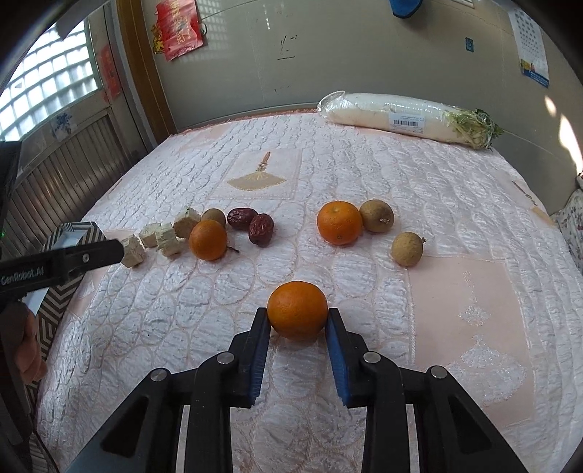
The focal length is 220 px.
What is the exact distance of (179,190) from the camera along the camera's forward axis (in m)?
0.277

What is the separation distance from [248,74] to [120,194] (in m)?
0.513

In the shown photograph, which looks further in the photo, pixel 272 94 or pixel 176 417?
pixel 272 94

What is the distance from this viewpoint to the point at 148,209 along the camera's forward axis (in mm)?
260

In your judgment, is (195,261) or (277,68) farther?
(277,68)

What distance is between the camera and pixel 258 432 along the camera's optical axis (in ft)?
0.302

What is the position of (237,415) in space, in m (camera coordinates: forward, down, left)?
(0.099, 0.087, 0.031)

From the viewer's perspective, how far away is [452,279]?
0.132m

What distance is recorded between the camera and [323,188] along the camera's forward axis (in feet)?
0.736

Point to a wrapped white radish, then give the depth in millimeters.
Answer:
(394, 116), 279 millimeters

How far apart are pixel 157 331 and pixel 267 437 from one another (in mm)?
110

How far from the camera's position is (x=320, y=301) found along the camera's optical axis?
0.110m

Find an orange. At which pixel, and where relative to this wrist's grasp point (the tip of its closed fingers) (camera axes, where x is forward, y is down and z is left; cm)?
(298, 309), offset (-2.4, -1.2, -0.2)

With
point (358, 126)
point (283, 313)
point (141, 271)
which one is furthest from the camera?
point (358, 126)

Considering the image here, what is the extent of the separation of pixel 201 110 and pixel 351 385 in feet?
2.822

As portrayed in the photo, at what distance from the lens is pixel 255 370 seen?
0.246ft

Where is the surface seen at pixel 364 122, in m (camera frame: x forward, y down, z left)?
(0.315, -0.231, -0.122)

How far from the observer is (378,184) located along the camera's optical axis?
21.7 cm

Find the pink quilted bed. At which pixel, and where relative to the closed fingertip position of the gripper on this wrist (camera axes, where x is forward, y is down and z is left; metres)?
(364, 171), offset (0.111, -0.139, -0.084)

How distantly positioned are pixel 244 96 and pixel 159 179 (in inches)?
17.99
